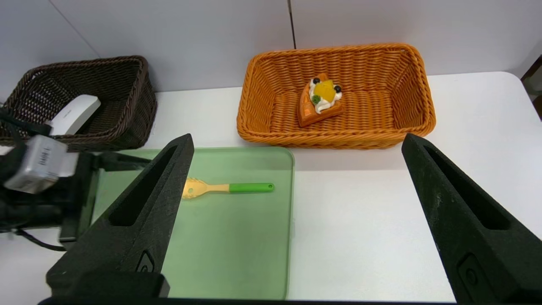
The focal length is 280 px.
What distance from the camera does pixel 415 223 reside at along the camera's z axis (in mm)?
400

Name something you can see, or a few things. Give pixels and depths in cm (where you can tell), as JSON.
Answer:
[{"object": "spoon", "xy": [228, 187], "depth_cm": 46.8}, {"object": "dark wicker basket", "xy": [127, 97]}]

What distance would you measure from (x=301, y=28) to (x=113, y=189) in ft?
1.500

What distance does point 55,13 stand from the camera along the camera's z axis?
48.4 cm

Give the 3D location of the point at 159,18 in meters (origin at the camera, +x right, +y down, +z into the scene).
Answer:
(-0.198, -0.236, 0.475)

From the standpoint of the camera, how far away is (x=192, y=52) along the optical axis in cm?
53.2

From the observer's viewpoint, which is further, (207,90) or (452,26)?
(207,90)

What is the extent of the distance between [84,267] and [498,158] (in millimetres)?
543

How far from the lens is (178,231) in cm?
45.6

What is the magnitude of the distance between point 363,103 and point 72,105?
2.026 ft

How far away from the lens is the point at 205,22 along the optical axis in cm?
47.4

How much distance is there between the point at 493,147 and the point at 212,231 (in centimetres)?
47.6

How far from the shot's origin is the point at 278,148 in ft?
1.624

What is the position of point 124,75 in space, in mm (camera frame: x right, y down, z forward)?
(-315, -166, 578)

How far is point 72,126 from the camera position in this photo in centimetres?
57.0

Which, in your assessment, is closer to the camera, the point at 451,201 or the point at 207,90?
the point at 451,201

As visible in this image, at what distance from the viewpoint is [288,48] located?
20.02 inches

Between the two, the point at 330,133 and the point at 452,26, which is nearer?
the point at 330,133
